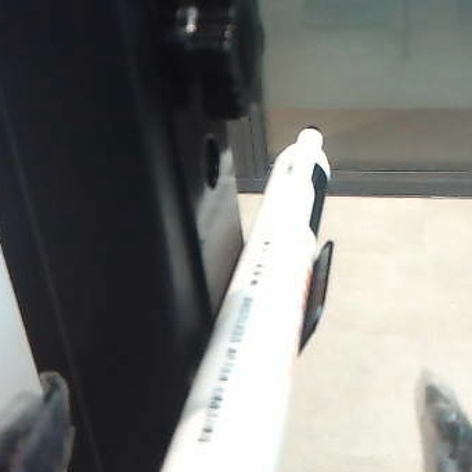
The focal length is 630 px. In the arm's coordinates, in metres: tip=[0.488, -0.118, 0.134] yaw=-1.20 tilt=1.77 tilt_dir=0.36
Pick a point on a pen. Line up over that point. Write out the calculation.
Pen: pixel (255, 337)
Going straight down, the gripper lands at: (243, 398)
Offset right in the picture ~ 0.002 m
Offset up in the picture ~ 0.005 m
Picture right, in the arm's axes = (cos(yaw), sin(yaw)) = (cos(-1.20), sin(-1.20)) = (0.362, -0.932)
Picture up, in the arm's axes = (-sin(yaw), cos(yaw)) = (0.932, 0.362)
Move = offset right * picture right + offset up * picture up = 0.002 * (0.362, -0.932) + 0.005 * (0.932, 0.362) = (0.005, 0.000) m
Target = tip + move = (0.488, -0.118) + (0.005, 0.000) = (0.493, -0.118) m
Length of the move = sqrt(0.005**2 + 0.000**2) = 0.005 m
Already lined up (within 0.02 m)? 0.005 < 0.02, so yes
